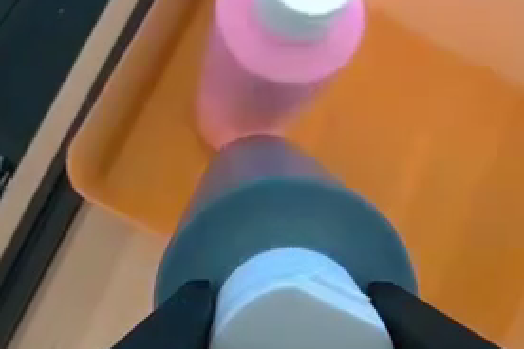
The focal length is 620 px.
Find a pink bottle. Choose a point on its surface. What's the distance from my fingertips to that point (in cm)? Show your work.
Where the fingertips would meet: at (286, 309), depth ≈ 11.0 cm
Pink bottle: at (289, 2), depth ≈ 17.4 cm
Ahead = object depth − fingertip depth = 17.4 − 11.0 = 6.4 cm
Right of the fingertips ≈ 0.7 cm
Down from the fingertips ≈ -7.5 cm
Total distance = √(ahead² + right² + down²) = √(6.4² + 0.7² + (-7.5)²) = 9.9 cm
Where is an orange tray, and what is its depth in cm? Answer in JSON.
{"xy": [504, 122], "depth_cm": 34.7}
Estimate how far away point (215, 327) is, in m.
0.09
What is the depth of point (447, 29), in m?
0.33
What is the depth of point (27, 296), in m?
0.30
